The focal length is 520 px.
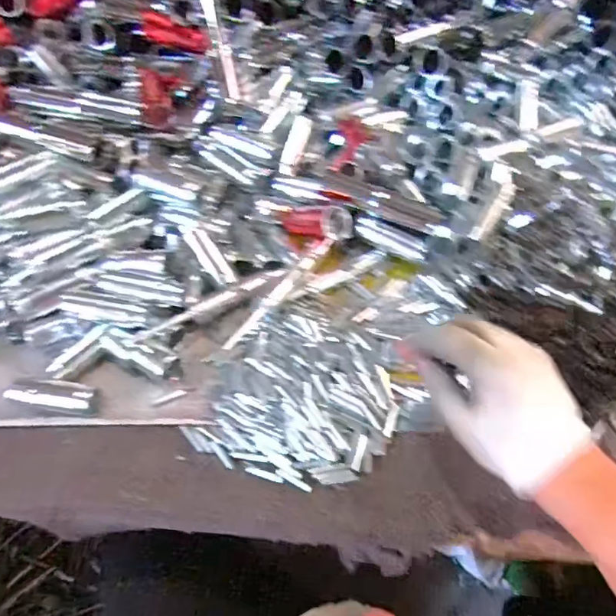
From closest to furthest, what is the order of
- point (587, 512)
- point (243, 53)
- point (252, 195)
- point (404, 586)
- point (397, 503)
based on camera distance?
point (587, 512), point (397, 503), point (252, 195), point (243, 53), point (404, 586)

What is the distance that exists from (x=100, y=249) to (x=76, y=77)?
11.04 inches

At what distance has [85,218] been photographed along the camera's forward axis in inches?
20.16

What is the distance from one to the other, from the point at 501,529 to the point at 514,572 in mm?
547

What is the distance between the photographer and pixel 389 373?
433mm

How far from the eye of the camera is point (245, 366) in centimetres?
44.6

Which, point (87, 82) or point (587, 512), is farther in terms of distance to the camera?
point (87, 82)

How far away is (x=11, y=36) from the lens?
0.621 meters

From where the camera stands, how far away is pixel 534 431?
0.288 meters

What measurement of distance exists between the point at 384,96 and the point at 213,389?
408 millimetres

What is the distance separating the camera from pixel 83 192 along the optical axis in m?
0.541

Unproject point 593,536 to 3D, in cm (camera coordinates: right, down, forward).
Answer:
(15.8, 12.7, 27.4)

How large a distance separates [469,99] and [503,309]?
0.277 meters

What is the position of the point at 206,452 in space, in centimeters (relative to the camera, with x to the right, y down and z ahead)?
(-7.9, 11.3, 40.5)

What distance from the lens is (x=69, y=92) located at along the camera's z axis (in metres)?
0.618

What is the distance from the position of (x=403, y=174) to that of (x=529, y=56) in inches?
8.96

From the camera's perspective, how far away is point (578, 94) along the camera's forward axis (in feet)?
1.904

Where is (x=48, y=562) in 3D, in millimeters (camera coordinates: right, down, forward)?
(-376, 369, 761)

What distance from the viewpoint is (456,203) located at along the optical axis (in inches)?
19.70

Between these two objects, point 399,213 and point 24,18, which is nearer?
point 399,213

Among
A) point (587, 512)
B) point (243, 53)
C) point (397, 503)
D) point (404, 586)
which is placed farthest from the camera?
point (404, 586)

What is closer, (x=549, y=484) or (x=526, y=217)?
(x=549, y=484)

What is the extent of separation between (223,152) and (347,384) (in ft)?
0.940
